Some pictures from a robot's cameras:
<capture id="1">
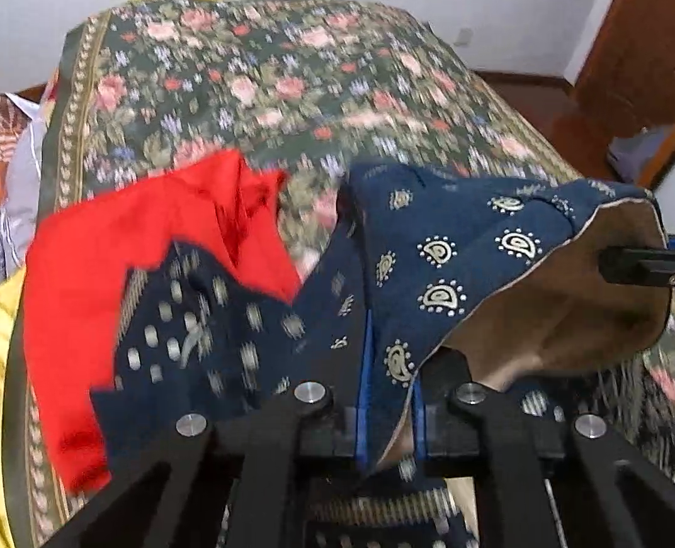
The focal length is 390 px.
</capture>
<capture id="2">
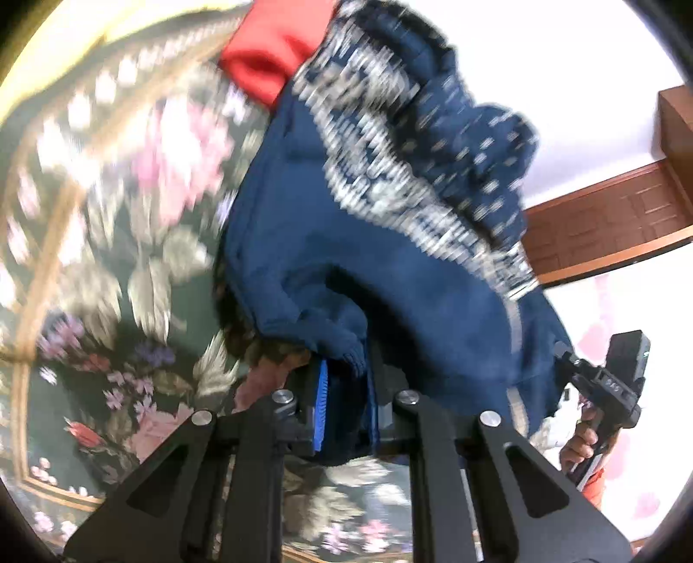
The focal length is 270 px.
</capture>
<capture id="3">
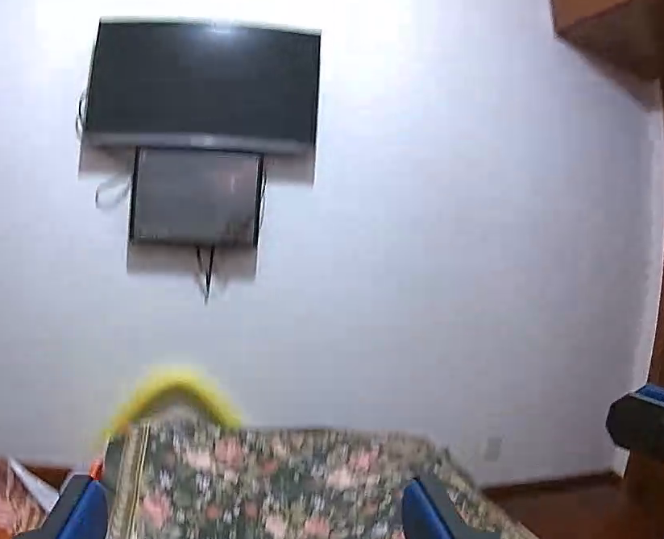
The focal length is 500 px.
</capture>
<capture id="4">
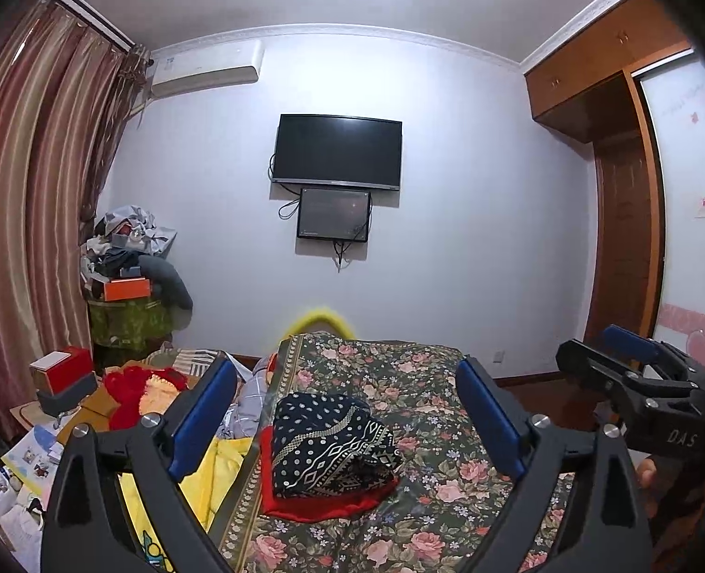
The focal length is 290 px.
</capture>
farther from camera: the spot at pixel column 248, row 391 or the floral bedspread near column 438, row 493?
the spot at pixel column 248, row 391
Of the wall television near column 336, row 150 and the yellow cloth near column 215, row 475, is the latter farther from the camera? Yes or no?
no
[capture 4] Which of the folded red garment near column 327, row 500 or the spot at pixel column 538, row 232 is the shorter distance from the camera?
the folded red garment near column 327, row 500
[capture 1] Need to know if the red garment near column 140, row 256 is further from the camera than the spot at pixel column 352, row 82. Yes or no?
no
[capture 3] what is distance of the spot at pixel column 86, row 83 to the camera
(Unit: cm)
142.9 centimeters
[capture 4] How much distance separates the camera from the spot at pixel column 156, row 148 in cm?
148.0 centimeters
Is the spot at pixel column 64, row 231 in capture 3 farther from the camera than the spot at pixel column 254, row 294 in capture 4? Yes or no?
no
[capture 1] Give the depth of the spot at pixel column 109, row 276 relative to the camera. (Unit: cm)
25.8 centimeters
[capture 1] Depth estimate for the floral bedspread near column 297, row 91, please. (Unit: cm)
49.6 centimeters
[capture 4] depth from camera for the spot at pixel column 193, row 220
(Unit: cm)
158.2 centimeters
